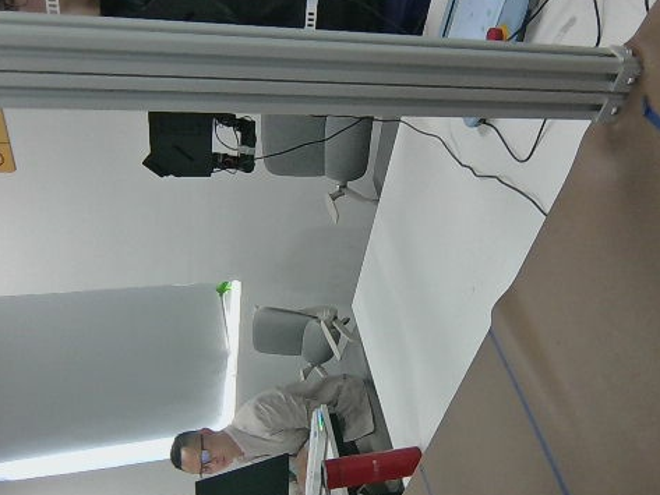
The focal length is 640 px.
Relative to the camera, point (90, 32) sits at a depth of 47.0 cm.
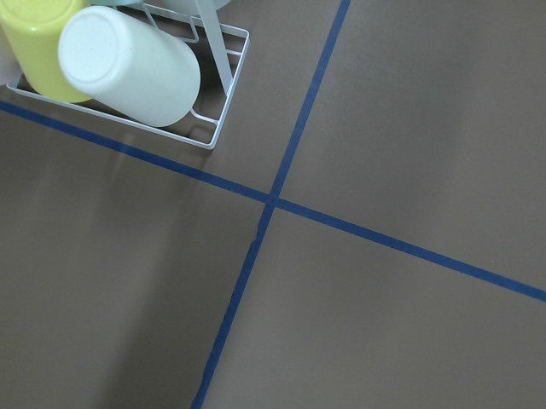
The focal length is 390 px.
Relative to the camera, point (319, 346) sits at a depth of 37.8 cm.
